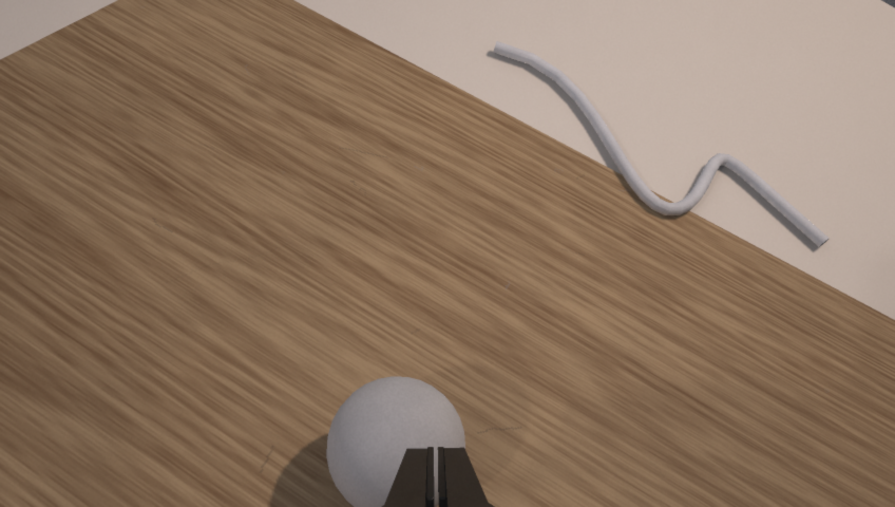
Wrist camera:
From the fingertips, the nearer of the ball and the spot at [318, 452] is the ball.
Measured left/right from the fingertips, the spot at [604, 248] sits 0.078m to the right.
In the left-right direction, the spot at [569, 351] is displaced from the claw by 0.054m to the right.
In the gripper's forward direction, the gap from the tips to the spot at [569, 351] measures 0.107m.
